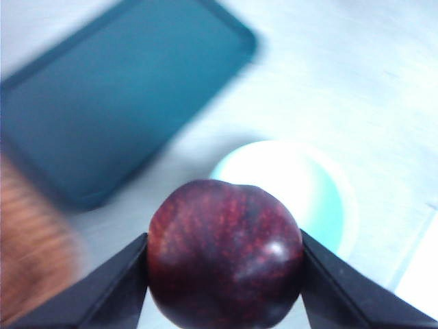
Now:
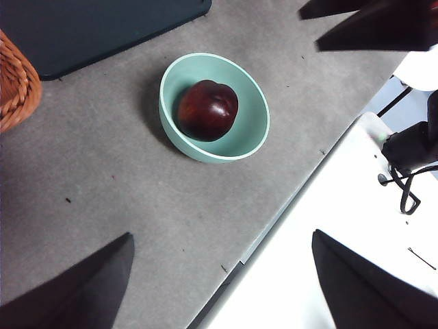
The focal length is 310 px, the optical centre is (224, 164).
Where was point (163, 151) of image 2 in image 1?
hidden
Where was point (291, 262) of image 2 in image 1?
out of view
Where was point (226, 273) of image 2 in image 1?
out of view
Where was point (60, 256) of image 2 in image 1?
out of view
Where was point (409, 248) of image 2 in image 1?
out of view
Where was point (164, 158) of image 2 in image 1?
hidden
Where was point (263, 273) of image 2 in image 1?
out of view
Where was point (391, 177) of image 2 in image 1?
out of view
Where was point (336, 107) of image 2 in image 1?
out of view
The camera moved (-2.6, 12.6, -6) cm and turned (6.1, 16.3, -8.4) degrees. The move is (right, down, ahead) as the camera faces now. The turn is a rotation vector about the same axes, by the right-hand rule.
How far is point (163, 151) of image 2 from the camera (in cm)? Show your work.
Same point in image 1: hidden, so can't triangulate
Estimated depth ≈ 32.8 cm
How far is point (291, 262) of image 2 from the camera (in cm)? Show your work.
Same point in image 1: out of view, so can't triangulate
Estimated depth ≈ 34.9 cm
